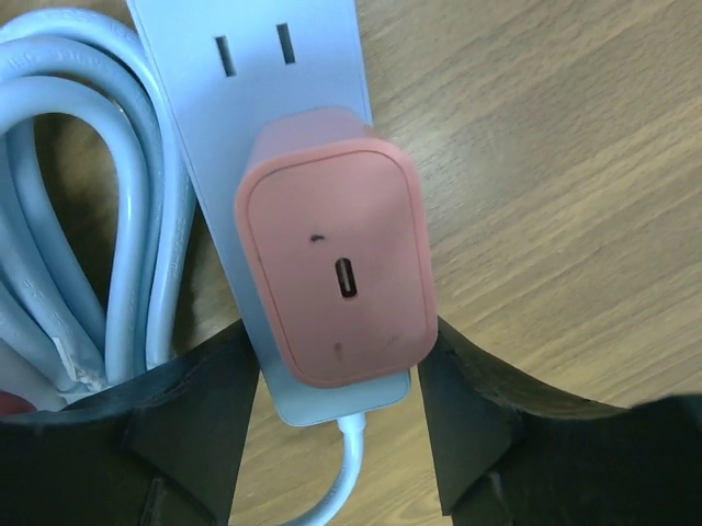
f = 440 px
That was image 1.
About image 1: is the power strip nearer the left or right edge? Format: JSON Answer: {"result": "left"}
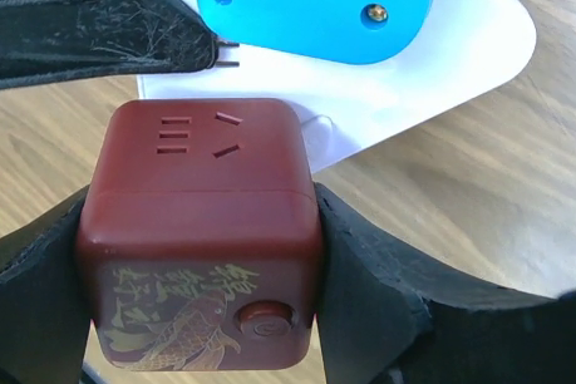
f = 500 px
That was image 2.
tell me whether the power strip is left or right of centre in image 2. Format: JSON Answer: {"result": "right"}
